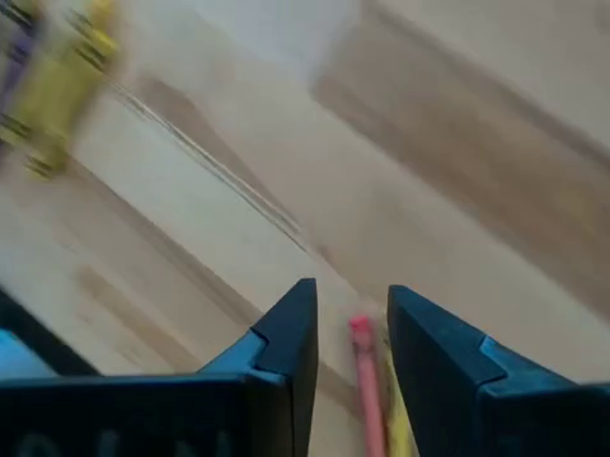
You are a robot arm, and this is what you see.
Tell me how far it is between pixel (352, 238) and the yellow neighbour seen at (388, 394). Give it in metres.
0.070 metres.
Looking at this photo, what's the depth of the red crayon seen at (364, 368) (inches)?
6.8 inches.
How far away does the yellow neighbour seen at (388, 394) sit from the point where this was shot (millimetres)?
175 millimetres.
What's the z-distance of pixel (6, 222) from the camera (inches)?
8.7 inches.
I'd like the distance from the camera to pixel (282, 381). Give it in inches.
2.3 inches.
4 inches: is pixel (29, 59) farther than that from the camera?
Yes.
